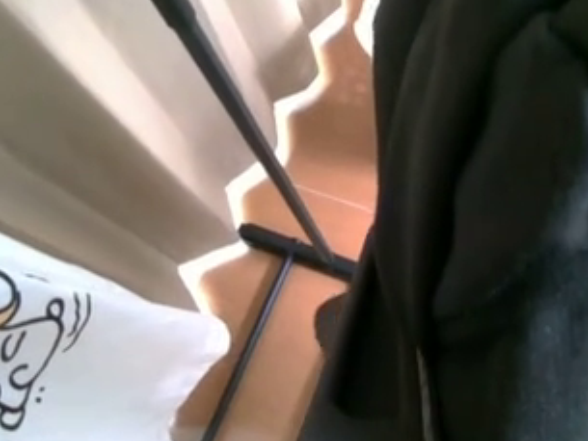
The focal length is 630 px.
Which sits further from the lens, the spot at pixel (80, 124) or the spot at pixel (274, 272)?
spot at pixel (274, 272)
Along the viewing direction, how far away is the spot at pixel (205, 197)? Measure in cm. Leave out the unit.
118.6
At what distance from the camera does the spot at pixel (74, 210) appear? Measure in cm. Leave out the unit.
97.9
